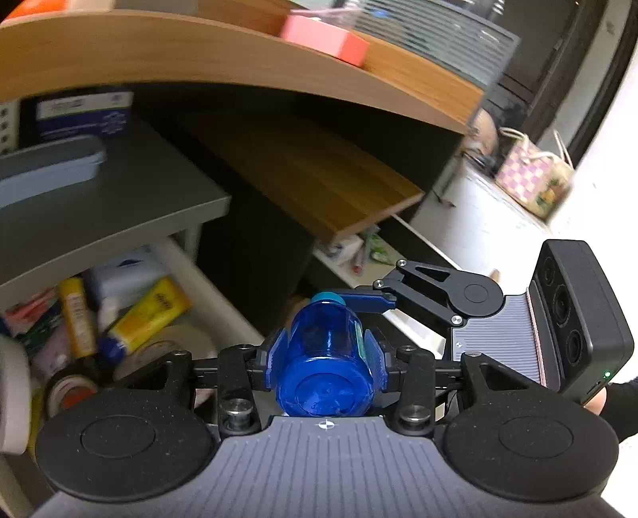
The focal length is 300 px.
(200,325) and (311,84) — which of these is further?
(200,325)

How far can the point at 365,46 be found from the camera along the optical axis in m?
0.695

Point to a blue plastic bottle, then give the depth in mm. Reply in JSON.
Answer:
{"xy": [325, 358], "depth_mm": 104}

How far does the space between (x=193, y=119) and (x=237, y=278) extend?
321mm

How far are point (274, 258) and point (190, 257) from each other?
5.80 inches

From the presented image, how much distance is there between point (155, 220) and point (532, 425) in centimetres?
26.6

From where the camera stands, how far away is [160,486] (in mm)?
36

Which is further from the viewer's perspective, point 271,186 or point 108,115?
point 271,186

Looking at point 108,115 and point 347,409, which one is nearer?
point 347,409

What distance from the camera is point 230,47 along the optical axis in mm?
87

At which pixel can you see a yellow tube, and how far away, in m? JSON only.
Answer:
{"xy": [148, 314], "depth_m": 0.254}

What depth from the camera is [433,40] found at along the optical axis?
0.670 meters

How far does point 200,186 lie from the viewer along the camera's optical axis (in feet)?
0.912

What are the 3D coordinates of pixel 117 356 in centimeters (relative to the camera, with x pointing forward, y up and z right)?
(21.1, -8.3, -19.0)

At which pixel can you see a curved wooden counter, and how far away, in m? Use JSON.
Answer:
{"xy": [223, 60], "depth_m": 0.090}

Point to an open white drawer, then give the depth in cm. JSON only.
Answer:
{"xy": [193, 282], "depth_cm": 29.6}

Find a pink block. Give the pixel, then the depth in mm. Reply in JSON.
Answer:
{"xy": [325, 38], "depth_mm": 621}

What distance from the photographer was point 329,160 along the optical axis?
56.3cm

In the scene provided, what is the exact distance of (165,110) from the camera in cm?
54.2

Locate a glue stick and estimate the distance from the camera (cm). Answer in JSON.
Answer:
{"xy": [75, 314], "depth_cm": 19.6}

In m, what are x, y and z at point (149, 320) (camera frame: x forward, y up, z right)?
(0.251, -0.055, -0.173)

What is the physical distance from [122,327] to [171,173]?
0.165 meters

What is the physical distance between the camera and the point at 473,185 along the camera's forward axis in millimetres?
817
